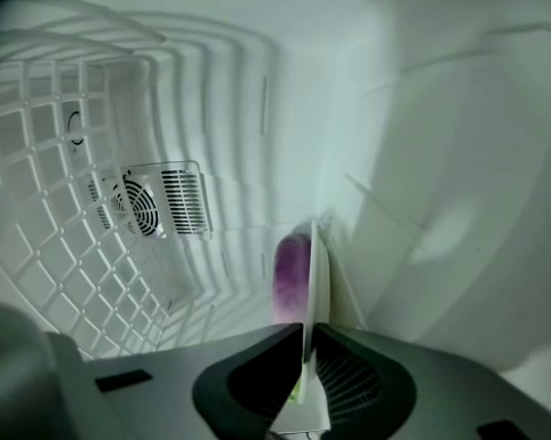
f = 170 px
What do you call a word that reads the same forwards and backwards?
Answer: A palindrome.
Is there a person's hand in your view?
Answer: No, none is visible.
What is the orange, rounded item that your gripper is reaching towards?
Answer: It's purple, not orange; it looks like an eggplant.
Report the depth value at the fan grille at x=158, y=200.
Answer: 8.4 inches
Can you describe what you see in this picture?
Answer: A gripper with black fingers reaches into a pale, ribbed container, where a purple eggplant-like item sits beside a thin white piece, with a white wire rack and a vented panel nearby.
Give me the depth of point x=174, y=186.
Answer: 8.3 inches
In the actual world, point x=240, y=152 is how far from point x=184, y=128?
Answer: 2.7 inches
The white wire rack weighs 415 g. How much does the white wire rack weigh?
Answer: The white wire rack weighs 415 g.
